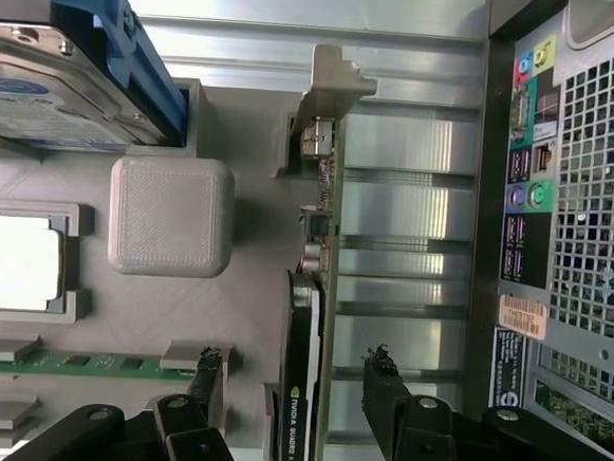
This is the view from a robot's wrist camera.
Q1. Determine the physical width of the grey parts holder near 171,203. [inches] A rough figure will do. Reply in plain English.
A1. About 1 in across.

